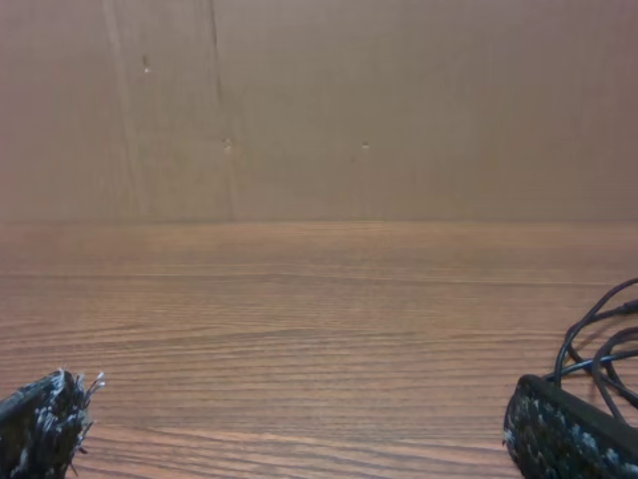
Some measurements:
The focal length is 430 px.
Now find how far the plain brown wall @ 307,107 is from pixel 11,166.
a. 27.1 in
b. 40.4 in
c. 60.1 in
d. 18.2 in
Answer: d
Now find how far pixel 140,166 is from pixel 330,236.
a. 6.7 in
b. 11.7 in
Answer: b
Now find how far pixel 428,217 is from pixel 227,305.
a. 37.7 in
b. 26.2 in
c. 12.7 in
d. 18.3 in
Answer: c
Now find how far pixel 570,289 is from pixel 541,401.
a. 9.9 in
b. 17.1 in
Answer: b
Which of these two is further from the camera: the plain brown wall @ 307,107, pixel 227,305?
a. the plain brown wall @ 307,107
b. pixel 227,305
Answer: a
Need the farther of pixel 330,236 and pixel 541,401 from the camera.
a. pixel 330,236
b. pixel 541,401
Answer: a
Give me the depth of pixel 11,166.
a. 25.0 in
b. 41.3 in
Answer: a
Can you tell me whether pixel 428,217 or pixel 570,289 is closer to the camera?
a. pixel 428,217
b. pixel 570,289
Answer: b
